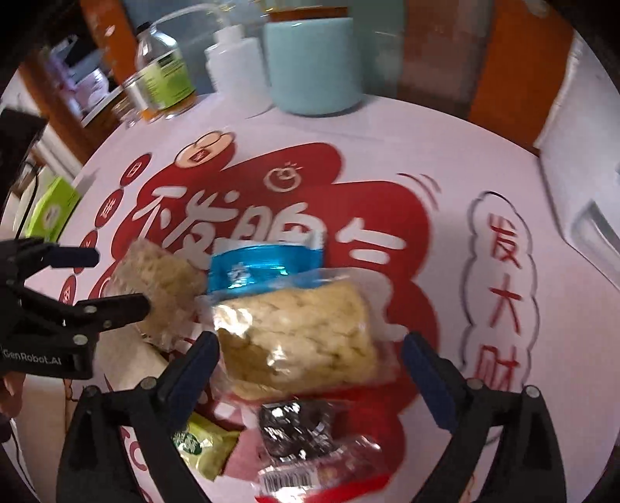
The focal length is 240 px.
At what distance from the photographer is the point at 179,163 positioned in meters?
0.229

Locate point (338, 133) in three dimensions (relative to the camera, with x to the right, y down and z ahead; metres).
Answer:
(0.029, -0.140, 0.220)

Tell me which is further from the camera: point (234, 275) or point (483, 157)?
point (483, 157)

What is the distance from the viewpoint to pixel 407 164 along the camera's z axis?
0.195m

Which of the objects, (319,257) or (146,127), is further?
(146,127)

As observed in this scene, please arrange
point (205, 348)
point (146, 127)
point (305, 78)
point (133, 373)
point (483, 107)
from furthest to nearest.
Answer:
point (146, 127) > point (483, 107) > point (305, 78) > point (133, 373) > point (205, 348)

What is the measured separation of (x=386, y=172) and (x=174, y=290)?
195 millimetres

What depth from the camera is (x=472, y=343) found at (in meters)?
0.129

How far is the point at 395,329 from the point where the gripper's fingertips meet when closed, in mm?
54

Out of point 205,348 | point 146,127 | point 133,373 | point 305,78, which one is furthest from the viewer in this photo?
point 146,127

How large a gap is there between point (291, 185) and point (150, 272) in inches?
5.24

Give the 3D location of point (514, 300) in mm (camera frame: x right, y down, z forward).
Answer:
(161, 27, 135)

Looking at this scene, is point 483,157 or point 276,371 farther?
point 483,157

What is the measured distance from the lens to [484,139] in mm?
212

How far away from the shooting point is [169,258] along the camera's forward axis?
0.146 m

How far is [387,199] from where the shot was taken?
180mm

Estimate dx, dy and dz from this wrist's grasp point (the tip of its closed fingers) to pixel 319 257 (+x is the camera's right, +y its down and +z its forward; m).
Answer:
(0.004, -0.042, 0.021)

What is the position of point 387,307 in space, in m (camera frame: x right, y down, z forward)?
(0.050, 0.027, 0.146)

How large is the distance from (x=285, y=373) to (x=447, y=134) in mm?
293

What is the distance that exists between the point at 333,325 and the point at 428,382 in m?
0.052

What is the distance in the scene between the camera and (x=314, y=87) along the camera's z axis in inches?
7.82

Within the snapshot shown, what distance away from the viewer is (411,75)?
23.9 cm

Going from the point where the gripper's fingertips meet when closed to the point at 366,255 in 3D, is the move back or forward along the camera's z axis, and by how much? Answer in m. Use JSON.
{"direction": "forward", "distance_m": 0.033}

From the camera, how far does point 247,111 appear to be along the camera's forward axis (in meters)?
0.246

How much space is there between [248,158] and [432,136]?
0.203 metres

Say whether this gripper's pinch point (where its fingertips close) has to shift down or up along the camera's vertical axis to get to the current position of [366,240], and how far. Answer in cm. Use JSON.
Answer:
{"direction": "up", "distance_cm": 5.5}

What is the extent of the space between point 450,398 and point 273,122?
295 mm
